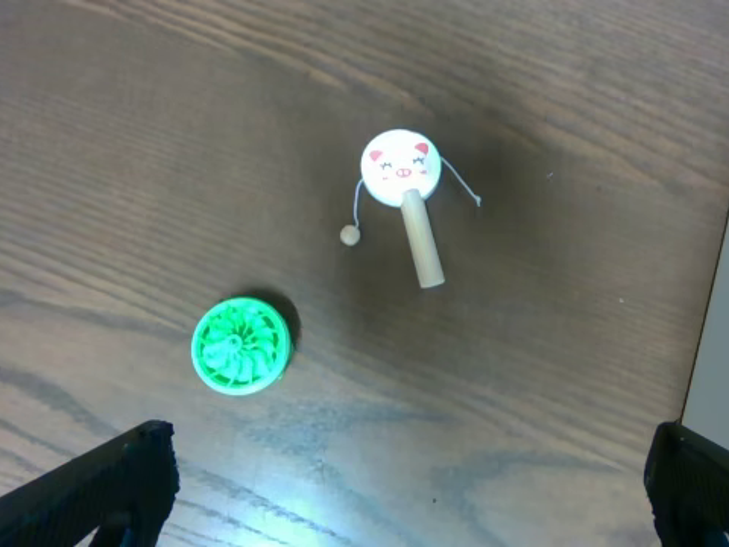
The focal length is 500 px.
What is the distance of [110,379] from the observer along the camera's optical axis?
292mm

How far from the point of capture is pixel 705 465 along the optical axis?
2.95 inches

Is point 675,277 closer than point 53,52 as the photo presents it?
Yes

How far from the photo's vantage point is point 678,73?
1.082ft

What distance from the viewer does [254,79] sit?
1.087 ft

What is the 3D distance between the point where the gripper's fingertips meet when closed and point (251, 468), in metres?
0.212

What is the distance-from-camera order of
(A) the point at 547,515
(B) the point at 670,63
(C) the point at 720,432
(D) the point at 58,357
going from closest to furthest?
(C) the point at 720,432
(A) the point at 547,515
(D) the point at 58,357
(B) the point at 670,63

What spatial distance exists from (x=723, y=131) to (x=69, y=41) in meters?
0.446

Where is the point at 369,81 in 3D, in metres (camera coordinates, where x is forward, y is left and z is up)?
(0.330, -0.004, 0.128)

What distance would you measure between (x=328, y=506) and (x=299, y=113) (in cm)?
24.0

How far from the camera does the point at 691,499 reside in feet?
0.257

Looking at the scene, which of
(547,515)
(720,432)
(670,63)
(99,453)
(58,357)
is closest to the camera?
(99,453)

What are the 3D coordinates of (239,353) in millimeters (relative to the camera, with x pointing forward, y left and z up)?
(267, 66, -42)

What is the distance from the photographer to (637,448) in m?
0.278

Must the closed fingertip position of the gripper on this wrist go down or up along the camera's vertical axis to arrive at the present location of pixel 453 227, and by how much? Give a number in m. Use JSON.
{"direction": "up", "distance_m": 0.063}

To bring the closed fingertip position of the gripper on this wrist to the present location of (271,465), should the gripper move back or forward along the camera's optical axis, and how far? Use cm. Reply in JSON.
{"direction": "forward", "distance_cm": 18.5}

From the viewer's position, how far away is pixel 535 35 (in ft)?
1.104

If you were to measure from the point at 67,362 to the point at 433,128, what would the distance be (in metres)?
0.261

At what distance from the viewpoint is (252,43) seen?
337 mm

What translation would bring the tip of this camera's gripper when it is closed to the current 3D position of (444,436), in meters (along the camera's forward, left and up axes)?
(0.187, -0.039, -0.060)

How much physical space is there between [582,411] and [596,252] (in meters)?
0.099

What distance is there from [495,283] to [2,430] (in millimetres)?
292

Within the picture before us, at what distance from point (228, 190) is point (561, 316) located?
0.221 meters

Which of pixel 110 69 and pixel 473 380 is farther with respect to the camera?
pixel 110 69

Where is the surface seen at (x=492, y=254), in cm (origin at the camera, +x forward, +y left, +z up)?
(30.4, -8.1, 1.2)

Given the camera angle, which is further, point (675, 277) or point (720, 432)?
point (675, 277)

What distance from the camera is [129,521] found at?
0.087 m
